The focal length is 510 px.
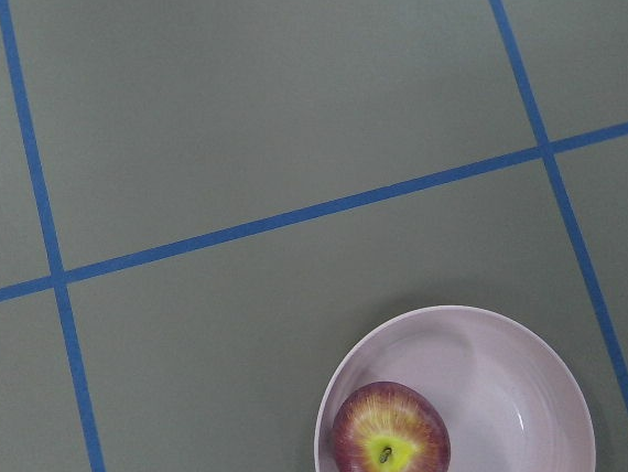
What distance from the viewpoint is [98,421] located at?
1.256 feet

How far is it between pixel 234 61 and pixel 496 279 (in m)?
0.276

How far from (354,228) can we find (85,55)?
0.264 meters

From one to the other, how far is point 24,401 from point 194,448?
0.440 ft

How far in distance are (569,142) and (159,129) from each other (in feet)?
1.098

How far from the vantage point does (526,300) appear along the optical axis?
0.406 m

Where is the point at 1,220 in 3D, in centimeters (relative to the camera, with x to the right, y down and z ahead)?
(-24.8, -1.3, 39.9)

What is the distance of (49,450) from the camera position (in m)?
0.379

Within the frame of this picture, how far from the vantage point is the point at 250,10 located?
429 millimetres

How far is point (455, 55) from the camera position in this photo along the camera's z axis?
430mm

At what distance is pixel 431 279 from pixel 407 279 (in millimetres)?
19

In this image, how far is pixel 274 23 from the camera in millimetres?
428

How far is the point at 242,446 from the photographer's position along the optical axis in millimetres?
384

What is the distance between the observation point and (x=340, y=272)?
0.403 meters

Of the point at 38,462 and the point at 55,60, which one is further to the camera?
the point at 55,60

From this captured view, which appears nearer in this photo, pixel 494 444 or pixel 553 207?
pixel 494 444

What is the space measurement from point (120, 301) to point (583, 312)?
1.188 ft

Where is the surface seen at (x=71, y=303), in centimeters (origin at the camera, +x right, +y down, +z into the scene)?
(-18.9, 5.3, 39.3)

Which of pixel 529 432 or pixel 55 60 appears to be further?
pixel 55 60

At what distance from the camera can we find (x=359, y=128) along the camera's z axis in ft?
1.375

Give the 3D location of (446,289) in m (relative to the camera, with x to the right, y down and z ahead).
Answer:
(0.104, 0.042, 0.405)
